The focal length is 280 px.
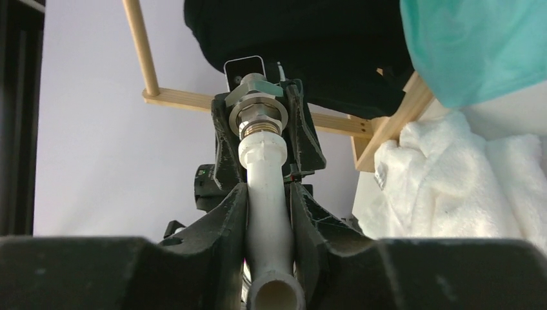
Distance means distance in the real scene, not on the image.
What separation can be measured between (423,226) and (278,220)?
0.276m

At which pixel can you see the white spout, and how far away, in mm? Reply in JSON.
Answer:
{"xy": [264, 161], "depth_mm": 145}

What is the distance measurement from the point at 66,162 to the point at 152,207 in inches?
10.99

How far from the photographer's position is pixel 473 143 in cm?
30.2

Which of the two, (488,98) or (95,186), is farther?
(95,186)

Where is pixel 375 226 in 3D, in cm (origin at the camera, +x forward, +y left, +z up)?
(56.6, -21.0, -14.3)

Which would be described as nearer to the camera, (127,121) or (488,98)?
(488,98)

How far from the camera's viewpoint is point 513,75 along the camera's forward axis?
12.84 inches

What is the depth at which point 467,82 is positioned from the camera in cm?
38.5

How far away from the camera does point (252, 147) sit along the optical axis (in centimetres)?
15.1

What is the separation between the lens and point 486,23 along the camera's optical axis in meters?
0.348

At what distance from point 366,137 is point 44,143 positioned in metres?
0.903

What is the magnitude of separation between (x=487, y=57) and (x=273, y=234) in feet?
1.316

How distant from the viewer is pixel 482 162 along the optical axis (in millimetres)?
283

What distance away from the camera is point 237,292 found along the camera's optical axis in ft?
0.306

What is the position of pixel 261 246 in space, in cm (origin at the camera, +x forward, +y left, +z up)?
(11.3, 0.4, -3.7)

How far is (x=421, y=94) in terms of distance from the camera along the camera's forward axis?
475mm
